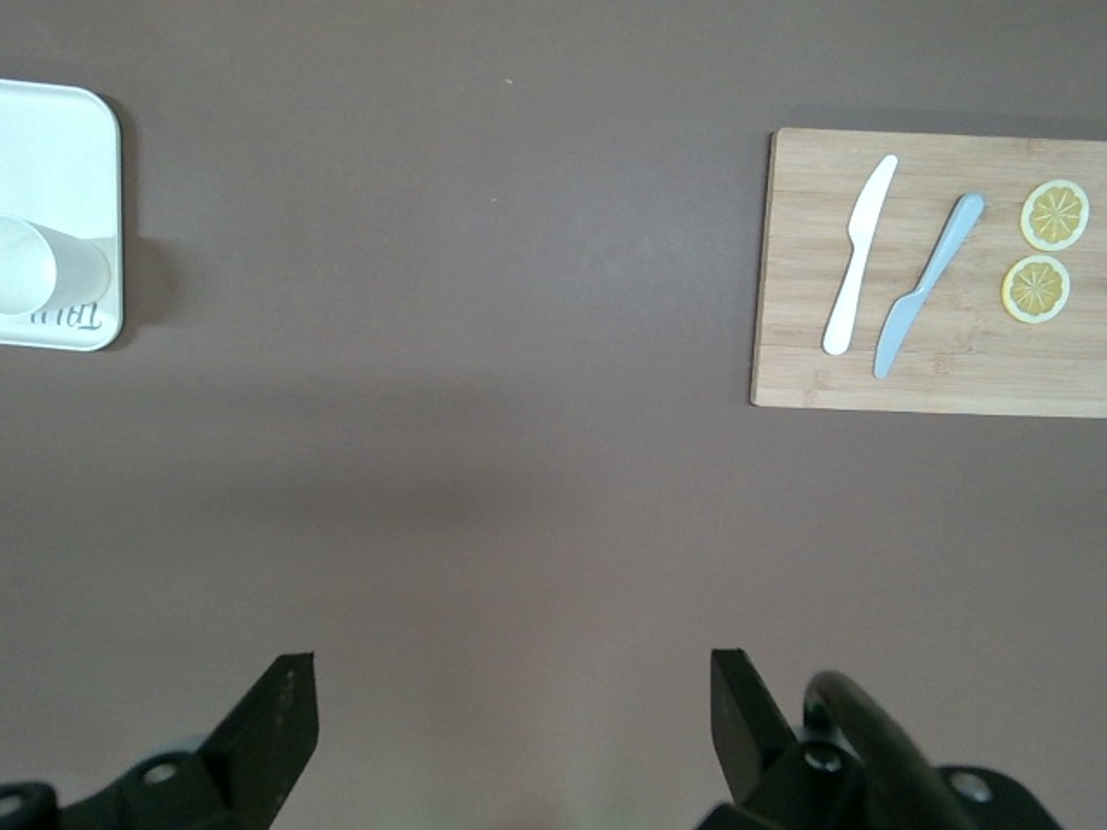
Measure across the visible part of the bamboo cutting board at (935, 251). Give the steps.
Physical size ≈ 24.0 cm
Opposite edges: (929, 411), (940, 136)
Size in pixels = √((940 − 929)² + (411 − 136)²) = 275 px
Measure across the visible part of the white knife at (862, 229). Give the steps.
Physical size ≈ 16.9 cm
Opposite edges: (830, 353), (881, 161)
Size in pixels = √((881 − 830)² + (353 − 161)²) = 199 px
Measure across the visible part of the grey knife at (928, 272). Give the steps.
Physical size ≈ 16.9 cm
Opposite edges: (873, 367), (975, 194)
Size in pixels = √((975 − 873)² + (367 − 194)²) = 201 px
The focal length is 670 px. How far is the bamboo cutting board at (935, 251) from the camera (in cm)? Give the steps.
Distance = focal length × physical size ÷ size in pixels = 670 × 24.0 ÷ 275 = 58.5 cm
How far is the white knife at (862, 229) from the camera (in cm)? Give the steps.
Distance = focal length × physical size ÷ size in pixels = 670 × 16.9 ÷ 199 = 56.9 cm
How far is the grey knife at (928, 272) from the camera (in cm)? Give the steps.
Distance = focal length × physical size ÷ size in pixels = 670 × 16.9 ÷ 201 = 56.3 cm
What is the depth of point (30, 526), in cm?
62.8
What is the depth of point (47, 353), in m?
0.601
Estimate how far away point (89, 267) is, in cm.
55.4
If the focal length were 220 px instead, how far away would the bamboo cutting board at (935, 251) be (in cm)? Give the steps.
Distance = focal length × physical size ÷ size in pixels = 220 × 24.0 ÷ 275 = 19.2 cm
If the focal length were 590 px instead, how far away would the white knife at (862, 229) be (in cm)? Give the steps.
Distance = focal length × physical size ÷ size in pixels = 590 × 16.9 ÷ 199 = 50.1 cm
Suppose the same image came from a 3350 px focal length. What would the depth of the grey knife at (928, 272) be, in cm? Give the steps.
Distance = focal length × physical size ÷ size in pixels = 3350 × 16.9 ÷ 201 = 281.7 cm
